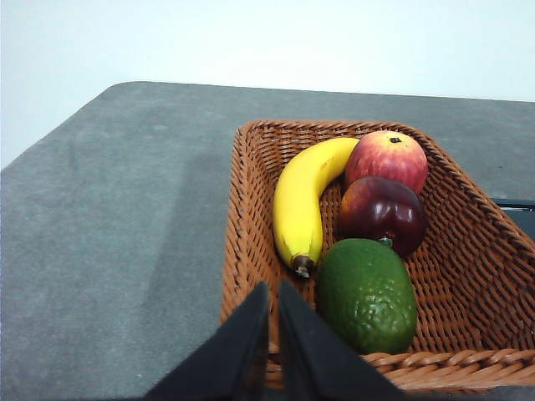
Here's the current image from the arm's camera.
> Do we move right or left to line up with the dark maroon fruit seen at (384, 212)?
right
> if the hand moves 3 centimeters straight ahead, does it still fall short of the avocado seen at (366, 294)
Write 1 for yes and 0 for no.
1
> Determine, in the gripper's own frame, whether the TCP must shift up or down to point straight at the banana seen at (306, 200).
down
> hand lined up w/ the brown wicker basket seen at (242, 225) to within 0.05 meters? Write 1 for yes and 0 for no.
1
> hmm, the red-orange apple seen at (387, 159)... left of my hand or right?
right
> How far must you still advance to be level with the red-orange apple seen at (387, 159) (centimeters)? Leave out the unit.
20.3
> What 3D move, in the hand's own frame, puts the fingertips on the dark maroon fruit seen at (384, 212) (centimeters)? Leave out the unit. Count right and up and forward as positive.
[7.7, -3.1, 14.5]
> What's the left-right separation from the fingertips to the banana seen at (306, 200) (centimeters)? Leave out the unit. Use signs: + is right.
2.4
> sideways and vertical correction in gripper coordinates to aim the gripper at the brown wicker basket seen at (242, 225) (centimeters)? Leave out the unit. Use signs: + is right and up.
[-2.1, -2.8]
